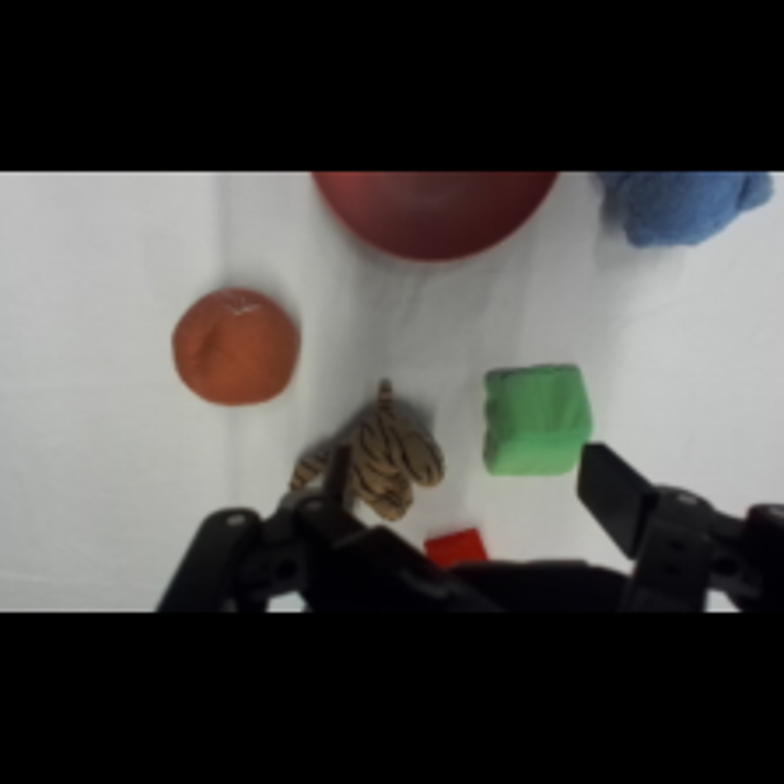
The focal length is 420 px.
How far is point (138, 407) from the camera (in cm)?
39.1
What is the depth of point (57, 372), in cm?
38.0
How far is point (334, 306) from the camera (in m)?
0.37
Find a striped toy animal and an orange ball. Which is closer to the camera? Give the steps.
Striped toy animal: at (372, 463), depth ≈ 34.8 cm
Orange ball: at (236, 344), depth ≈ 30.7 cm
Depths: 30.7 < 34.8
Closer: orange ball
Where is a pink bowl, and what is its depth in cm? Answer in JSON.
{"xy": [435, 211], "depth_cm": 33.7}
